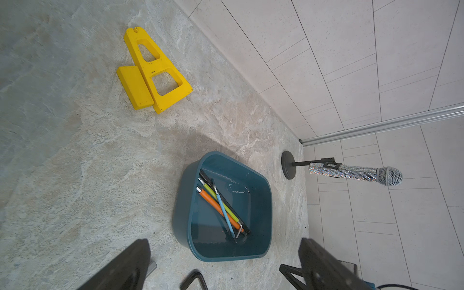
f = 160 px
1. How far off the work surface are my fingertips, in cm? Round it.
Roughly 19 centimetres
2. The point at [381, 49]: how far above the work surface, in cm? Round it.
Roughly 33 centimetres
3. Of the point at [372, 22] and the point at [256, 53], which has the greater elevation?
The point at [372, 22]
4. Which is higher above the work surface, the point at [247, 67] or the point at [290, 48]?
The point at [290, 48]
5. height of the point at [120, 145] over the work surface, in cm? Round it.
Roughly 0 centimetres
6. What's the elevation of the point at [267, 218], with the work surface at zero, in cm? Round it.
Roughly 5 centimetres
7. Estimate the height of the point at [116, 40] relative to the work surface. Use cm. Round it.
Roughly 0 centimetres
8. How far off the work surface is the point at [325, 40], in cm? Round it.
Roughly 23 centimetres
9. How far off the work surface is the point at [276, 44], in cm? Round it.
Roughly 12 centimetres
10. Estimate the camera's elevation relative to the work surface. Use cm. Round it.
Roughly 26 centimetres
